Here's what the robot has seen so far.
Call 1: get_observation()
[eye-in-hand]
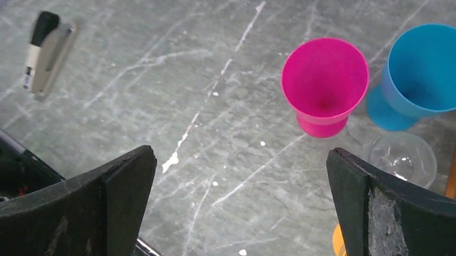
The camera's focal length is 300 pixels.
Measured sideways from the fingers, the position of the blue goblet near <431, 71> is 20 cm right.
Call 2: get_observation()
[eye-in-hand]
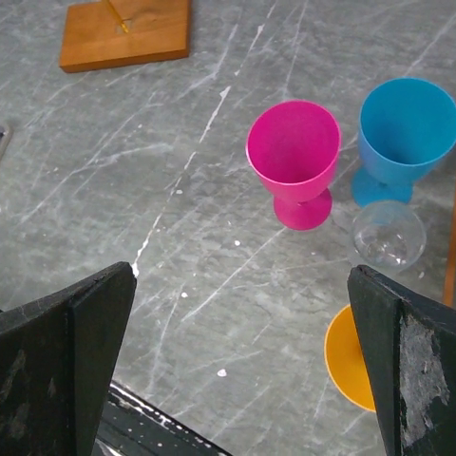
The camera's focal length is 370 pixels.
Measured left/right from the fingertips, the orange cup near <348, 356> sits 9 cm right.
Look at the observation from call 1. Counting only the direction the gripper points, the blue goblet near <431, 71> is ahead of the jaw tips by 17 cm.
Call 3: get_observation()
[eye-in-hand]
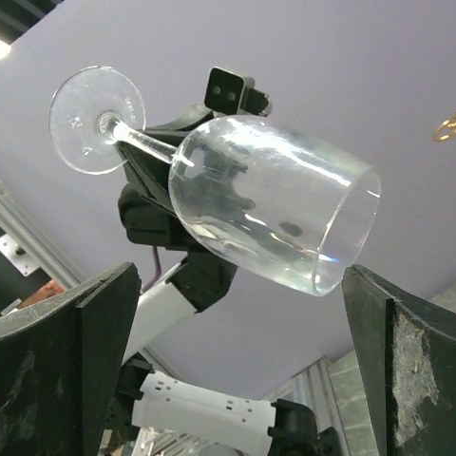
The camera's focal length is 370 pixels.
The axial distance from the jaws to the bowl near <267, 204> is 2 cm.
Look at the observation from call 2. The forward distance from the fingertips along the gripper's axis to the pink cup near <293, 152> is 23 cm.
